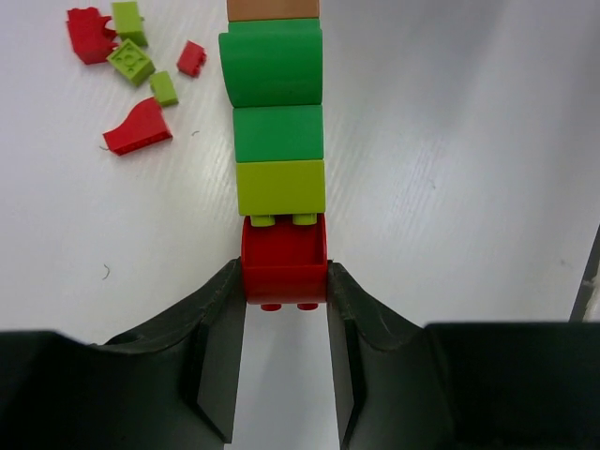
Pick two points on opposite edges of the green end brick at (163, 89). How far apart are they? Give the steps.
Physical size ~ 1.8 cm
Edges: (157, 73), (169, 105)
Size in pixels = sqrt((169 - 157)**2 + (105 - 73)**2) = 34 px
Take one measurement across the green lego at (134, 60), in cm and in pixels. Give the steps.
Physical size ~ 1.6 cm
Edges: (121, 74), (143, 52)
Size in pixels = sqrt((143 - 121)**2 + (74 - 52)**2) = 31 px
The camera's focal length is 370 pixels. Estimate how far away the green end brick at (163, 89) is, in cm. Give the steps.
Distance from the camera = focal length * physical size / size in pixels = 370 * 1.8 / 34 = 19.6 cm
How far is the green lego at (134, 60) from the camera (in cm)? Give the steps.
Distance from the camera = focal length * physical size / size in pixels = 370 * 1.6 / 31 = 19.1 cm
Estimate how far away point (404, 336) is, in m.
0.075
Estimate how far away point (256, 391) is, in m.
0.214
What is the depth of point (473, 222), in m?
0.237
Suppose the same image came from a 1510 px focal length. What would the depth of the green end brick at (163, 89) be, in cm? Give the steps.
Distance from the camera = focal length * physical size / size in pixels = 1510 * 1.8 / 34 = 79.9 cm
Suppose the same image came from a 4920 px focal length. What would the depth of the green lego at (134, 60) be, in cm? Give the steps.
Distance from the camera = focal length * physical size / size in pixels = 4920 * 1.6 / 31 = 253.9 cm
